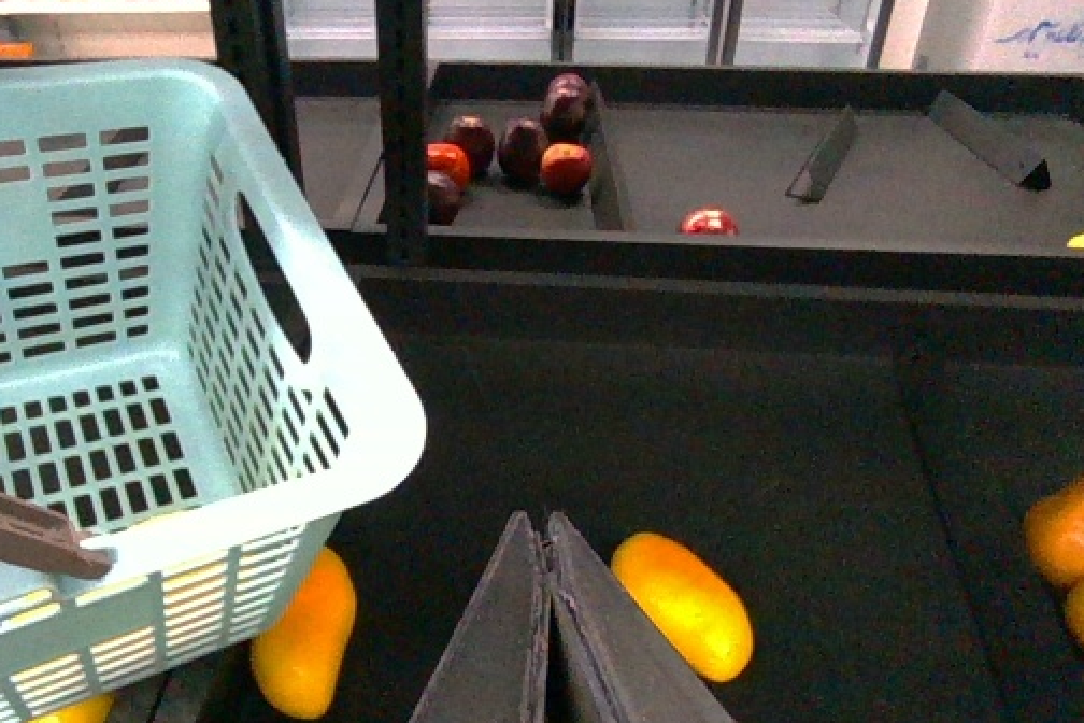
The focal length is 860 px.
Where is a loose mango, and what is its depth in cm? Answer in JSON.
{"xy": [685, 605], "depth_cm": 56.8}
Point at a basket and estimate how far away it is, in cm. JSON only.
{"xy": [373, 431], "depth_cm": 31.0}
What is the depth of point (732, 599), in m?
0.576
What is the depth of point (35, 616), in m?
0.286
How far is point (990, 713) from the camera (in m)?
0.537
